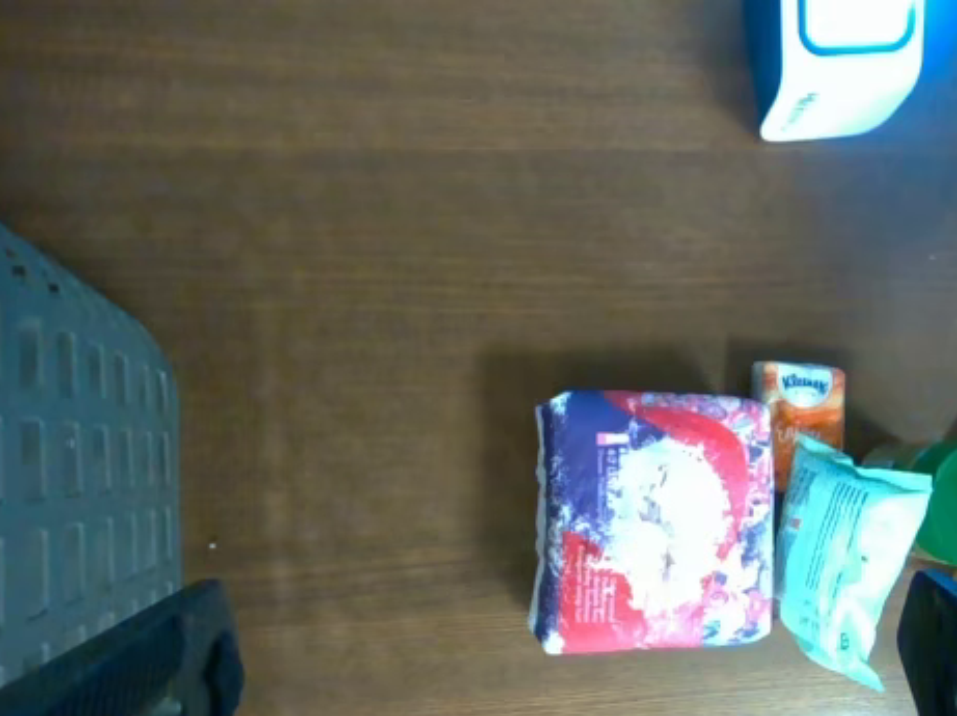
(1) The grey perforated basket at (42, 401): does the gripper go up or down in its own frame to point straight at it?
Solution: down
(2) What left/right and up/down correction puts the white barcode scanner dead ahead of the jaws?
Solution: right 15.1 cm, then up 7.1 cm
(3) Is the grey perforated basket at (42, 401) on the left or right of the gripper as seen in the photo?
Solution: left
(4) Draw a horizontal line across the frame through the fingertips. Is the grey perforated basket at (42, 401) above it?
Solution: yes
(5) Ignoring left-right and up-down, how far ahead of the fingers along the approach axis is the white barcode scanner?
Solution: ~36.1 cm
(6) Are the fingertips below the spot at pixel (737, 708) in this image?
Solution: no
